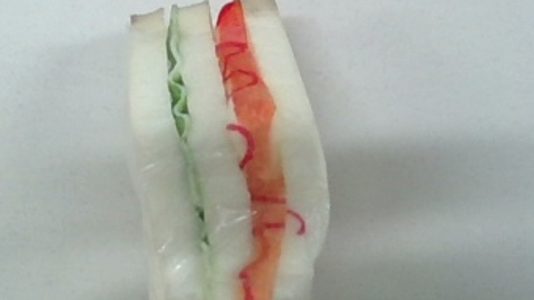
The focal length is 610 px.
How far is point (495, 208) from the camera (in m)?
0.261
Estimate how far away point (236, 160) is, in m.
0.143
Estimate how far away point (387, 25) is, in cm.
24.7
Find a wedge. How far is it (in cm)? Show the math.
Location: (223, 209)
Edge pixels: (149, 254), (327, 229)
Size in pixels = sqrt((327 - 149)^2 + (254 - 229)^2) = 180 px
Actual size: about 4.2 cm
Depth = focal length * actual size / size in pixels = 610 * 4.2 / 180 = 14.2 cm
